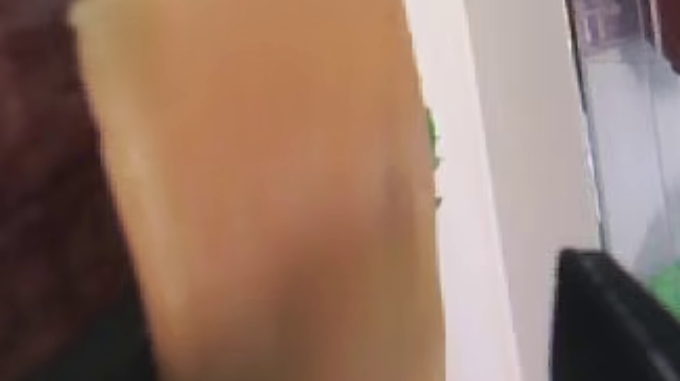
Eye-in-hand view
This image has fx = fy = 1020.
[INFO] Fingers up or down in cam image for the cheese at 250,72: up
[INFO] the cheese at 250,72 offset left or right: left 1.5 cm
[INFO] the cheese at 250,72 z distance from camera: 10.6 cm
